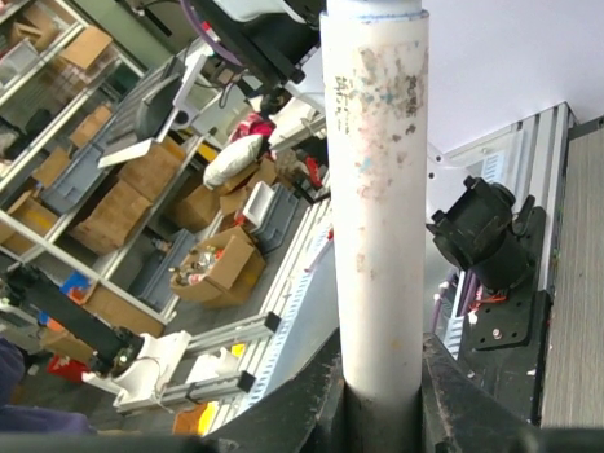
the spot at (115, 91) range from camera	165.7 inches.
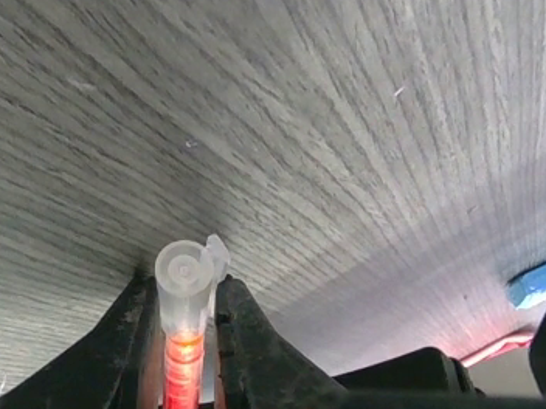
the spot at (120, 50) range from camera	3.3 inches.
